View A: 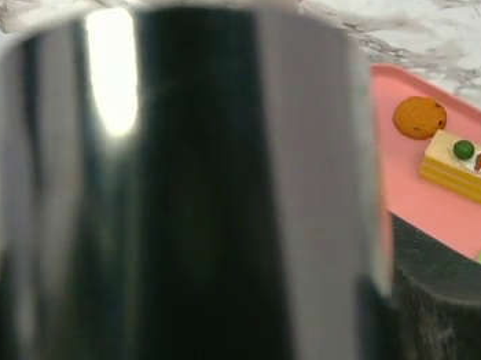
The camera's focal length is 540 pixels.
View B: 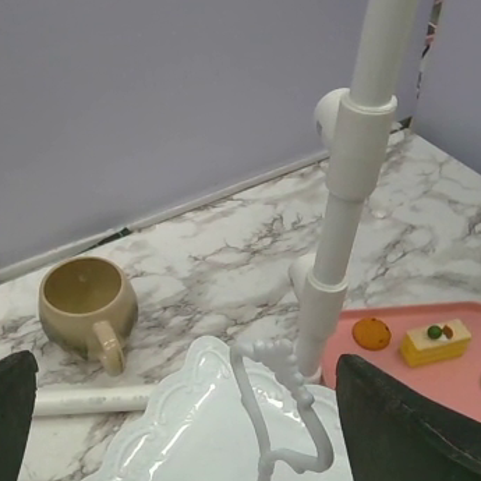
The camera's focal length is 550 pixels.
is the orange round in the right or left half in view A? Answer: Right
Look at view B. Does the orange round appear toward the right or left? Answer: Right
